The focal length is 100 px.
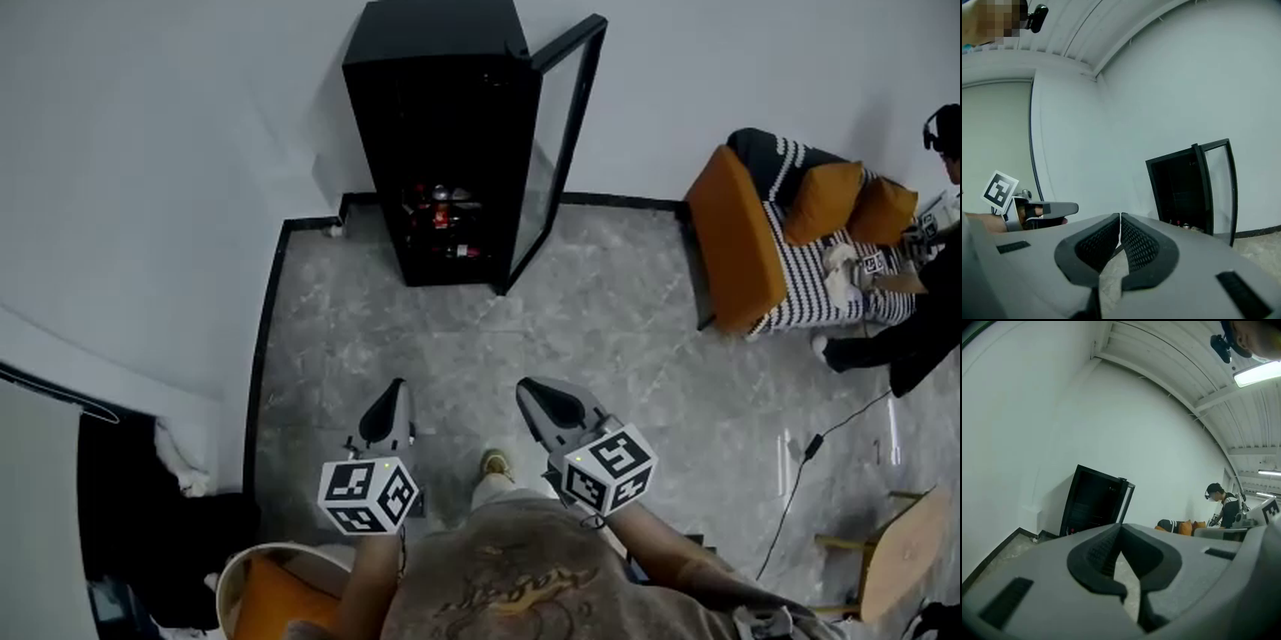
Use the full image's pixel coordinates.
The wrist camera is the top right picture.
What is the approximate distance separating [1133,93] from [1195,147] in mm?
1064

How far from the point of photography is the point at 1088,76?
1443 millimetres

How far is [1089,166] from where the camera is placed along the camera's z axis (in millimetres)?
1103

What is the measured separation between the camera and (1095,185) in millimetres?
1096

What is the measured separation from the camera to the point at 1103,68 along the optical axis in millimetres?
1465

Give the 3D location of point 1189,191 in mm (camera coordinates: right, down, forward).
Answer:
(624, 292, 800)

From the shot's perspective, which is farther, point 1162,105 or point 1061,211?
point 1162,105

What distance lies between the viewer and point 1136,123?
1214 mm

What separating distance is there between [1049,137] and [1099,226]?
3.623 feet

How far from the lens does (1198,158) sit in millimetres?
481

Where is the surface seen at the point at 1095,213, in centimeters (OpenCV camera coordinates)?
(-28.5, 58.4, 100.8)

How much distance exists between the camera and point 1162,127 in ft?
3.285

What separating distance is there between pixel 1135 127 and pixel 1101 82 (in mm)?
1069

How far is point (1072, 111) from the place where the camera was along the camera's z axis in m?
1.117

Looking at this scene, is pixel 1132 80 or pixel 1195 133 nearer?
pixel 1195 133

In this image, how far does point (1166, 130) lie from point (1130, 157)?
22.03 inches

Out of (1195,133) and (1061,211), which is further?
(1195,133)

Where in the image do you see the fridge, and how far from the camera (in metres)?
[1183, 186], 0.841 metres
